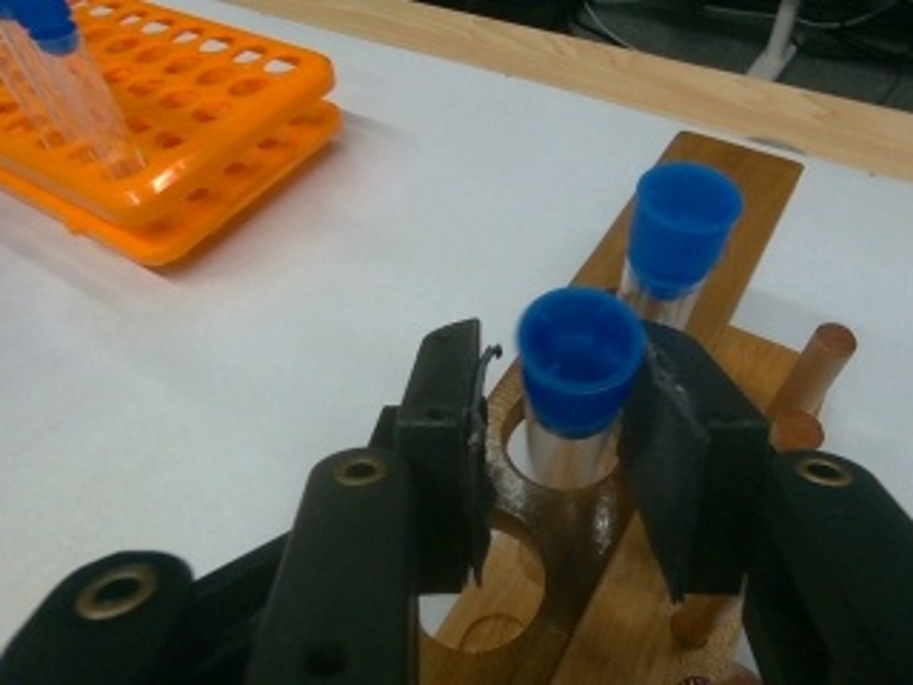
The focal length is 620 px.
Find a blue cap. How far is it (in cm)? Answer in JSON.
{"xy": [580, 326], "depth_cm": 7.9}
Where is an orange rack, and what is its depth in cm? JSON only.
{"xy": [218, 89], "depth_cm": 27.6}
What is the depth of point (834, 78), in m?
1.484
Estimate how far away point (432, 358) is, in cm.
9.2
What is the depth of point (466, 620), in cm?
16.3
